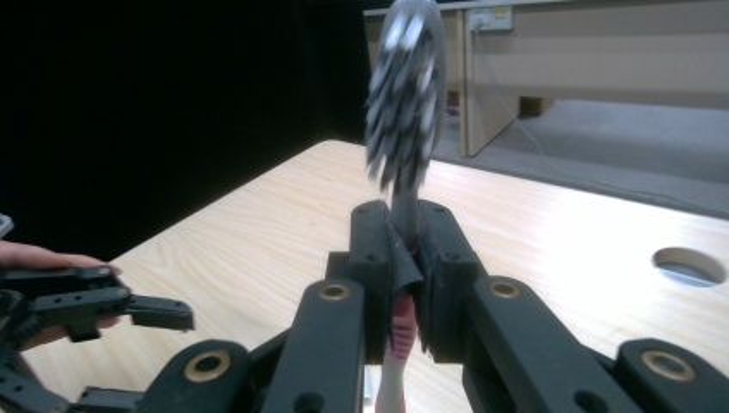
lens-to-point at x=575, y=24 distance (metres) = 1.291
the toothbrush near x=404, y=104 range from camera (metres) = 0.075
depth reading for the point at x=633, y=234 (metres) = 0.362
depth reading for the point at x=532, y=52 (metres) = 1.422
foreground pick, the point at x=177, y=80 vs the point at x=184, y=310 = point at x=184, y=310
